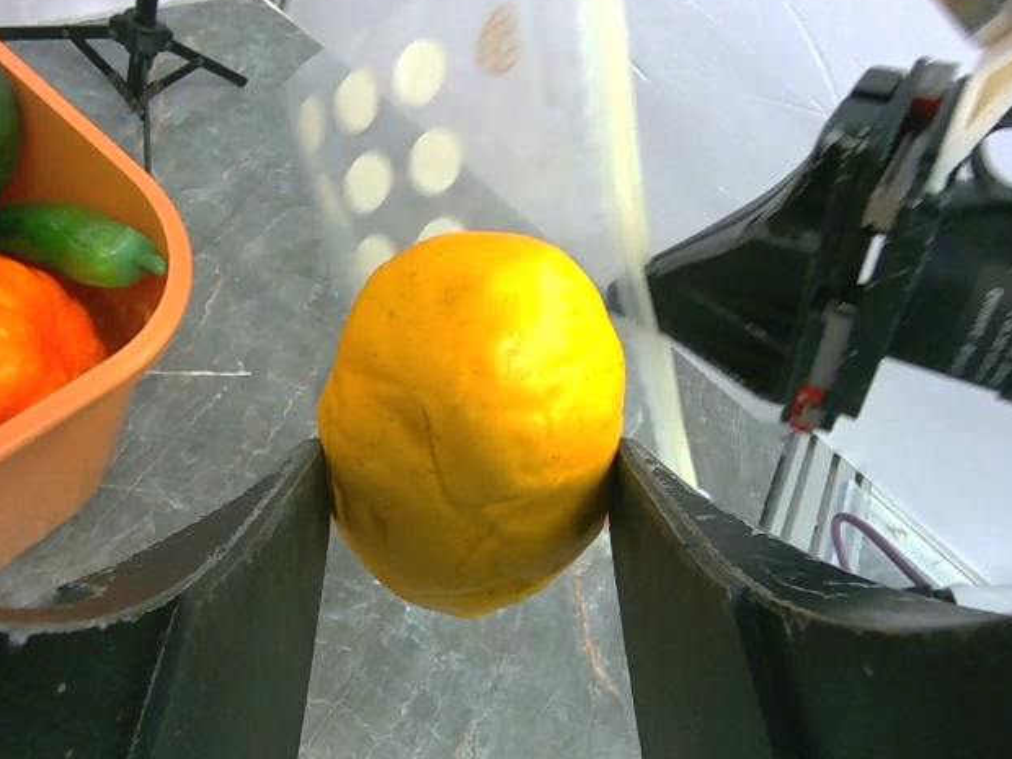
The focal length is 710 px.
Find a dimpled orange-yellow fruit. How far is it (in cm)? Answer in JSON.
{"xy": [475, 390], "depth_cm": 11.0}
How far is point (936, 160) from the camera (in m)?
0.171
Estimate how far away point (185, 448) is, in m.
0.411
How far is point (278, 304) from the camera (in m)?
0.502
